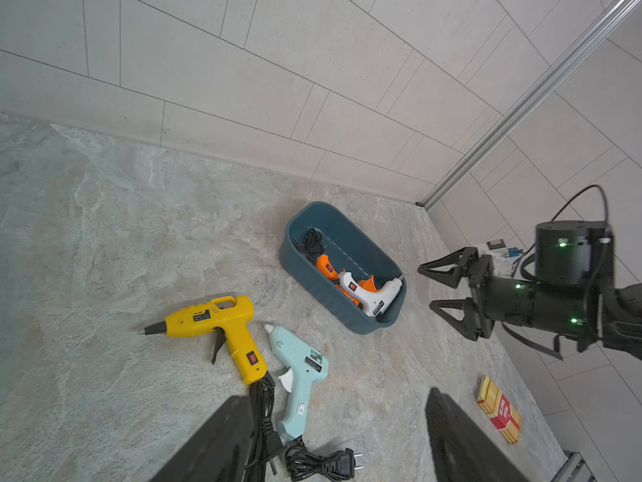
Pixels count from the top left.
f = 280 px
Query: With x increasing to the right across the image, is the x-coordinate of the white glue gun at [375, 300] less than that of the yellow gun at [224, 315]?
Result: No.
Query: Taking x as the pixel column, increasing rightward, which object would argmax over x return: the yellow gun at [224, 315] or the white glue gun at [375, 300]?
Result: The white glue gun.
